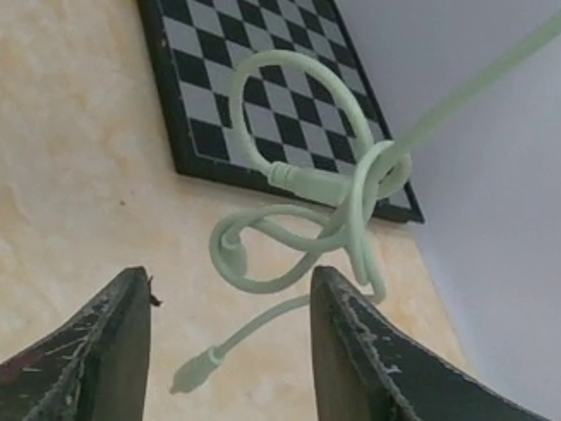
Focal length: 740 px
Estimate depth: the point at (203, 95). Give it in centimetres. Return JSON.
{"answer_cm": 60.7}
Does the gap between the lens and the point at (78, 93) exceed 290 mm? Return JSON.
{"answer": true}
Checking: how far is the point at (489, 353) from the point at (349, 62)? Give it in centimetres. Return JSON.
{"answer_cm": 34.8}
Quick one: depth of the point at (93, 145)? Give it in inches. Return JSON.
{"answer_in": 20.6}
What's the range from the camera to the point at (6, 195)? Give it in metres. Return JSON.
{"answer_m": 0.448}
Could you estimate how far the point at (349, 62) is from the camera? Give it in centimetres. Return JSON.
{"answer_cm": 84.3}
